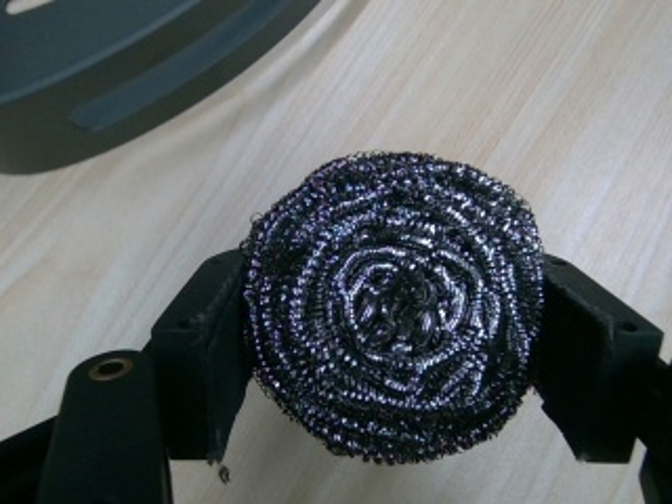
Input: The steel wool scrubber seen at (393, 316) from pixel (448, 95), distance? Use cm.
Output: Around 12 cm
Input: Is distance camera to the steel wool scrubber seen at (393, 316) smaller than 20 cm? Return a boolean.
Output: True
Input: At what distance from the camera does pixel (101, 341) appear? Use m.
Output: Around 0.15 m
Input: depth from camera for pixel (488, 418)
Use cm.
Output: Around 8 cm
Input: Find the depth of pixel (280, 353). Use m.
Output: Around 0.08 m
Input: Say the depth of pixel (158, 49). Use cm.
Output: Around 14 cm
